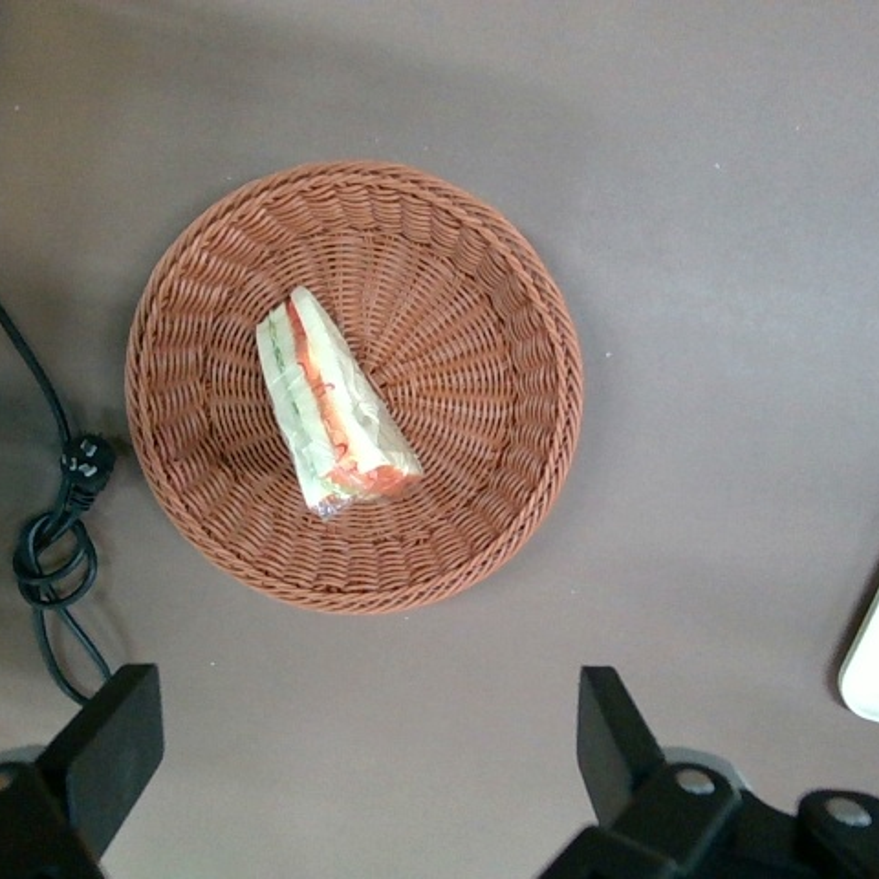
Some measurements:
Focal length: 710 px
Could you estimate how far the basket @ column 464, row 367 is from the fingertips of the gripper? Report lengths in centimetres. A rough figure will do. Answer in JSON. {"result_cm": 35}
